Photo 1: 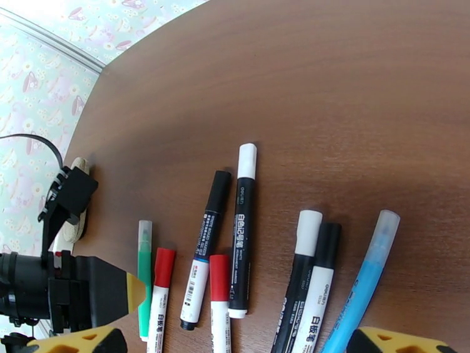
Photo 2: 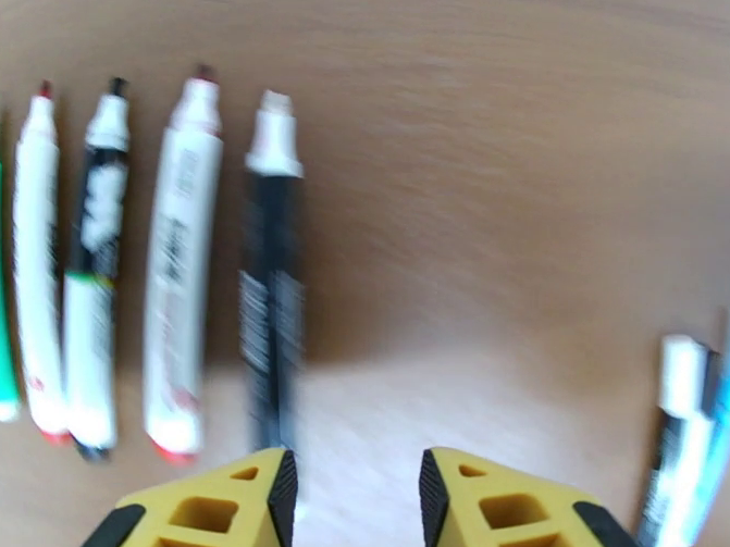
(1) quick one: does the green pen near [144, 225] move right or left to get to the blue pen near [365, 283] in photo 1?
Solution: Right
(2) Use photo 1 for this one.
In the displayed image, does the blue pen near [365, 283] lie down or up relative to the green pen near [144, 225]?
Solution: Down
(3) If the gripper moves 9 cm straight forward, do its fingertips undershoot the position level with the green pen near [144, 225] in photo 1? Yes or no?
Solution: Yes
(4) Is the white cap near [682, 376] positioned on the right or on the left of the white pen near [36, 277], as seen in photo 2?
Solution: Right
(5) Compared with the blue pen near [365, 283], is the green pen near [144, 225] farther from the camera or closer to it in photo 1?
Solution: Farther
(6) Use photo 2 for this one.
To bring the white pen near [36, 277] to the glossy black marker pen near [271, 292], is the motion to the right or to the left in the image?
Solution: Right
